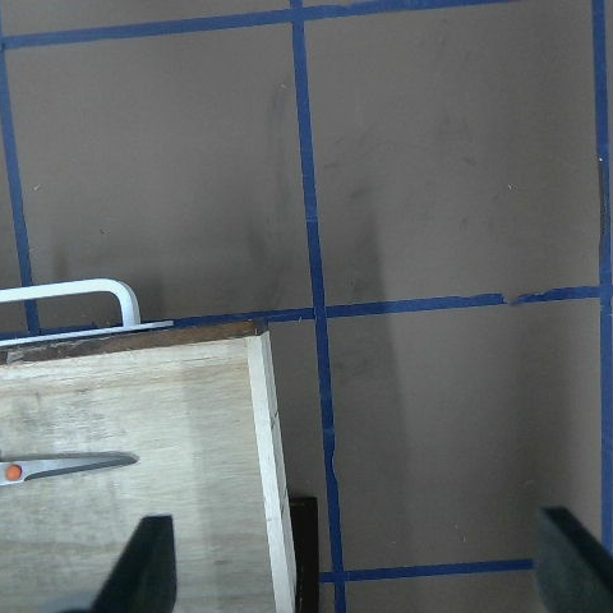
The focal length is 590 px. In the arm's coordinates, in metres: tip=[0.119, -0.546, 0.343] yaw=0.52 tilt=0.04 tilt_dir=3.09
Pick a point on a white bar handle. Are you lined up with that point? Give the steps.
White bar handle: at (129, 307)
Where the gripper would land: (334, 344)
Error right in the image ≈ -0.126 m
Error up in the image ≈ 0.045 m
Image right, in the arm's axes = (cos(yaw), sin(yaw)) = (cos(0.52), sin(0.52)) = (0.868, 0.497)
Image up, in the arm's axes = (-sin(yaw), cos(yaw)) = (-0.497, 0.868)
Move = error right × image right + error up × image up = -0.126 × (0.868, 0.497) + 0.045 × (-0.497, 0.868) = (-0.132, -0.024) m
Goal = tip + move = (0.119, -0.546) + (-0.132, -0.024) = (-0.013, -0.570) m
Distance to move = √((-0.132)² + (-0.024)²) = 0.134 m
Lined up (within 0.02 m)? 0.134 ≥ 0.02, so no
